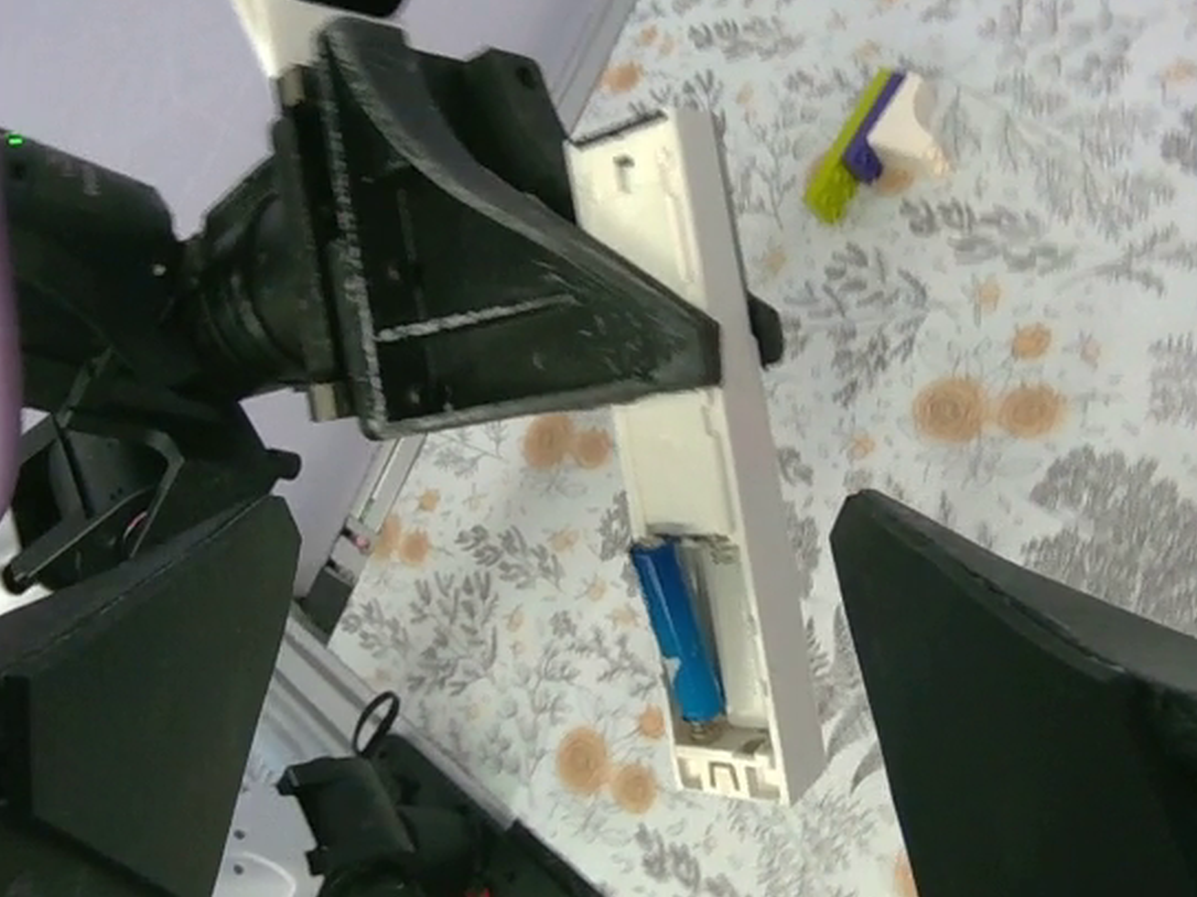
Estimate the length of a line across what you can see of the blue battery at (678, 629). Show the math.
Real size ≈ 4.3 cm
Opposite edges: (651, 537), (707, 725)
Apparent size = √((707 - 651)² + (725 - 537)²) = 196 px
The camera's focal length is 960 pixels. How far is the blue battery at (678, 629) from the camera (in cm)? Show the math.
Distance = focal length · real size / apparent size = 960 · 4.3 / 196 = 21.1 cm
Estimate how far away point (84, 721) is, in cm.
8.6
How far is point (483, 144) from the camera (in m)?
0.259
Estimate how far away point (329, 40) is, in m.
0.222
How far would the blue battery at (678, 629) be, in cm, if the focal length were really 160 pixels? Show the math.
Distance = focal length · real size / apparent size = 160 · 4.3 / 196 = 3.5 cm
